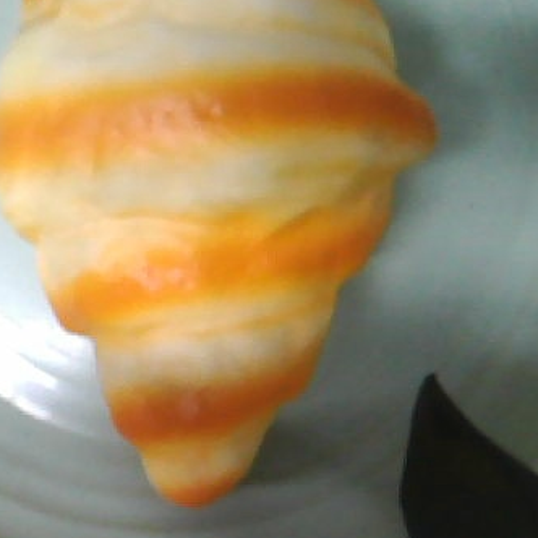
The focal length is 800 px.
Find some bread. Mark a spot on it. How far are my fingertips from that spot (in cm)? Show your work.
Where the fingertips would meet: at (190, 477), depth ≈ 11.7 cm
Bread: at (204, 123), depth ≈ 12.6 cm
Forward = object depth - fingertip depth = 12.6 - 11.7 = 0.9 cm
Right of the fingertips ≈ 0.3 cm
Down from the fingertips ≈ -5.3 cm
Distance = √(forward² + right² + down²) = √(0.9² + 0.3² + (-5.3)²) = 5.4 cm
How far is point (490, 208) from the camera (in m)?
0.165
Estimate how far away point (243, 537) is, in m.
0.159
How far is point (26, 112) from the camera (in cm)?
14.1
